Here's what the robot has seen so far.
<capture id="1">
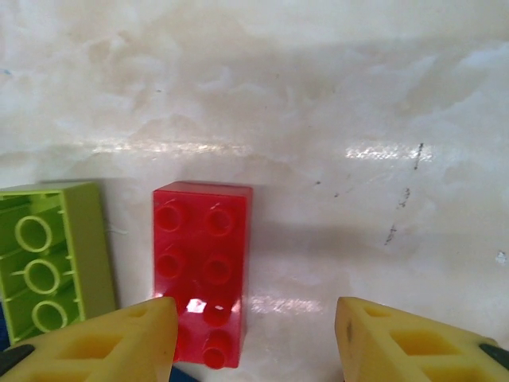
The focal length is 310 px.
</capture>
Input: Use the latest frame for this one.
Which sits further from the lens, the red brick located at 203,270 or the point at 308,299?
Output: point at 308,299
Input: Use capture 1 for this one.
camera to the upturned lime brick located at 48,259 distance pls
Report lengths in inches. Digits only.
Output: 4.4
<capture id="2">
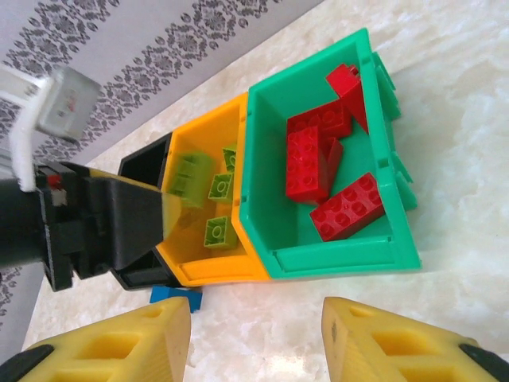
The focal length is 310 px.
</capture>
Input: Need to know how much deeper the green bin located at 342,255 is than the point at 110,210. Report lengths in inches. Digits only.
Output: 1.3
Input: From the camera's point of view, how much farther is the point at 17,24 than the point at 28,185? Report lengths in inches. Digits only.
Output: 10.7
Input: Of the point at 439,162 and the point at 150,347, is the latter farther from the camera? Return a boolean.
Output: False
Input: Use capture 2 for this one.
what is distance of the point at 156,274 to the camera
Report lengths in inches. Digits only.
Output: 14.6
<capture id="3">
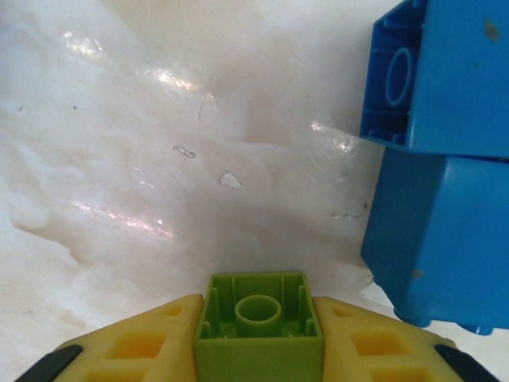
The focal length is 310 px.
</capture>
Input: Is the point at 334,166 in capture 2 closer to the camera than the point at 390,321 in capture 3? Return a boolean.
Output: False
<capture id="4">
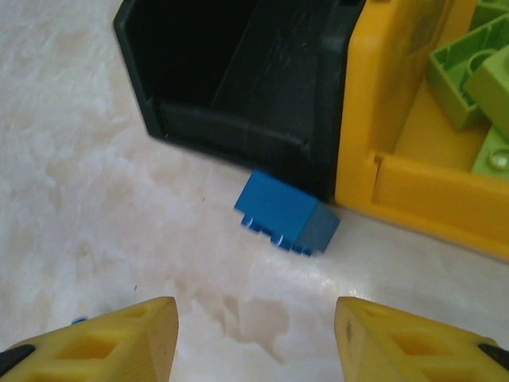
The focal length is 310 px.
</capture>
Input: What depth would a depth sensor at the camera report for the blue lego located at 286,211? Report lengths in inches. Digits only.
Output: 4.8
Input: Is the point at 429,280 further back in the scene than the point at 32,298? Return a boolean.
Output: False
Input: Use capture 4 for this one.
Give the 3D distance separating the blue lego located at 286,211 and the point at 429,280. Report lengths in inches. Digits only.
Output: 2.9
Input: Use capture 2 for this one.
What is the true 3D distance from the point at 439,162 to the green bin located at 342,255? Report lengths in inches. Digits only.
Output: 4.4
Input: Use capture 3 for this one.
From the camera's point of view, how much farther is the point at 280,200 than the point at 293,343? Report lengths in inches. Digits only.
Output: 1.0
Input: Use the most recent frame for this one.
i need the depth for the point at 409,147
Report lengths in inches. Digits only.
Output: 5.9
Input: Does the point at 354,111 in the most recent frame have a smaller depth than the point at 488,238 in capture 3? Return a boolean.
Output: False
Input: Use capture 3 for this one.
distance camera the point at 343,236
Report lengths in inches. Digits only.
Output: 4.0
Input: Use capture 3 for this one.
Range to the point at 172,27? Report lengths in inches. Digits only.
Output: 3.4
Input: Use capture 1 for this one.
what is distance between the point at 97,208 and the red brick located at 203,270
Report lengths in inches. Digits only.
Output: 2.1
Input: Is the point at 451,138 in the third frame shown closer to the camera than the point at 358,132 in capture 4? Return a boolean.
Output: True
